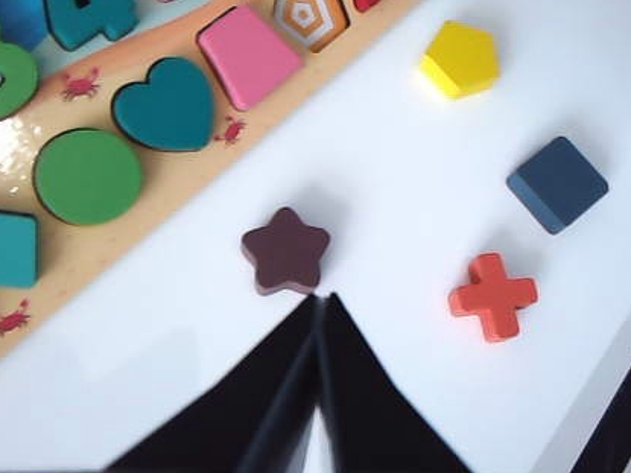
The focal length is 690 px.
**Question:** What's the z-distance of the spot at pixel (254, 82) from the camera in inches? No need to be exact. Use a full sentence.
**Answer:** Along the camera's viewing axis, the spot at pixel (254, 82) is 11 inches out.

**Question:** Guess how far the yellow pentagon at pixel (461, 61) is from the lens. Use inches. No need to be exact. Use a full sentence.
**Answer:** The yellow pentagon at pixel (461, 61) has a depth from the camera of 12 inches.

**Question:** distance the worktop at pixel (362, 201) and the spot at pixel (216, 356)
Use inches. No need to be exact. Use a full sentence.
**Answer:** Taking depth into account, the worktop at pixel (362, 201) and the spot at pixel (216, 356) are 3 inches apart.

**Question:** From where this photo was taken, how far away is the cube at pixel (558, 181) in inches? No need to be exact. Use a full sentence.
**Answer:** In this image, the depth of the cube at pixel (558, 181) is roughly 11 inches.

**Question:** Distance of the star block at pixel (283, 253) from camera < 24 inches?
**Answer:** yes

